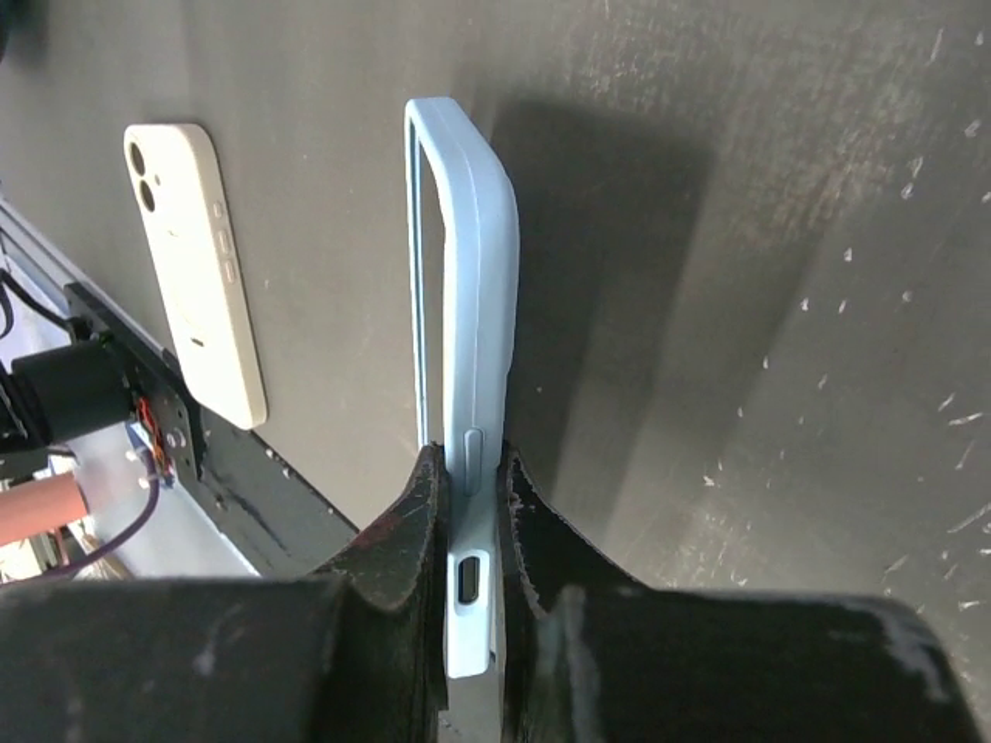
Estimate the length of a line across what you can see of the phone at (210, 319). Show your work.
Actual size ≈ 15.1 cm
Edge pixels: (162, 124), (237, 426)
Apparent size = √((237 - 162)² + (426 - 124)²) = 311 px
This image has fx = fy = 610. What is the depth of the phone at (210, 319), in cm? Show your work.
Distance = focal length × actual size / apparent size = 610 × 15.1 / 311 = 29.6 cm
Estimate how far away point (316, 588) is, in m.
0.035
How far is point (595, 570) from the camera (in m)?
0.078
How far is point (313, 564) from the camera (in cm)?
33.8
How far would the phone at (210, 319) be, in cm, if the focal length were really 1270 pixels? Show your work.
Distance = focal length × actual size / apparent size = 1270 × 15.1 / 311 = 61.7 cm
